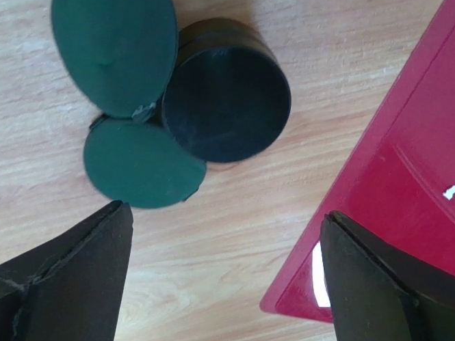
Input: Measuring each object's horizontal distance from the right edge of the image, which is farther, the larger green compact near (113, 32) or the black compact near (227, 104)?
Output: The larger green compact
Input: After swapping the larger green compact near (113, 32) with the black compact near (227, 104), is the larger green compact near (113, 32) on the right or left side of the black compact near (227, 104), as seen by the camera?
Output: Right
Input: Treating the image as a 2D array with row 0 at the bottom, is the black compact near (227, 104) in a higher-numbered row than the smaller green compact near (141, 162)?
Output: Yes
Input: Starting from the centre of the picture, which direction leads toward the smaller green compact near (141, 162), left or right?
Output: Left
